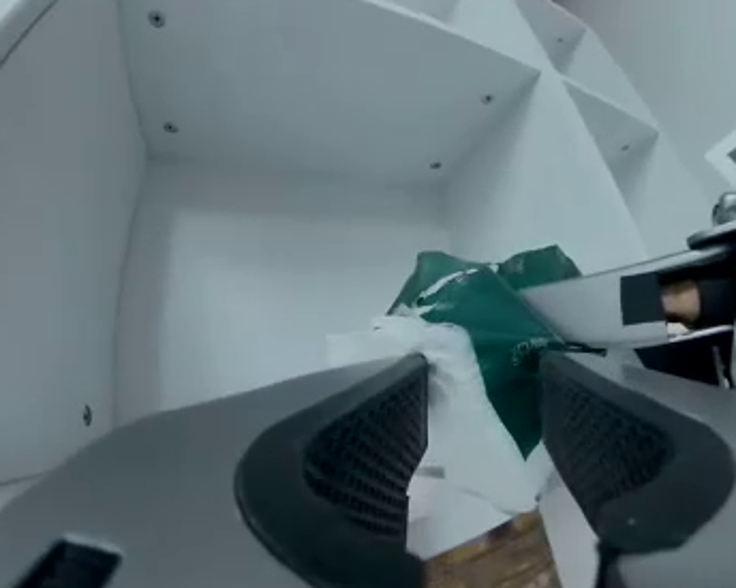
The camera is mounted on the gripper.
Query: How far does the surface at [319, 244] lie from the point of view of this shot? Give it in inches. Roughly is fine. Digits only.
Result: 15
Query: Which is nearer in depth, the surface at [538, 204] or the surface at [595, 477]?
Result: surface at [595, 477]
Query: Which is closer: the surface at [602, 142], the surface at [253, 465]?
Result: surface at [253, 465]
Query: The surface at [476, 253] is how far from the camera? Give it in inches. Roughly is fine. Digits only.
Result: 15
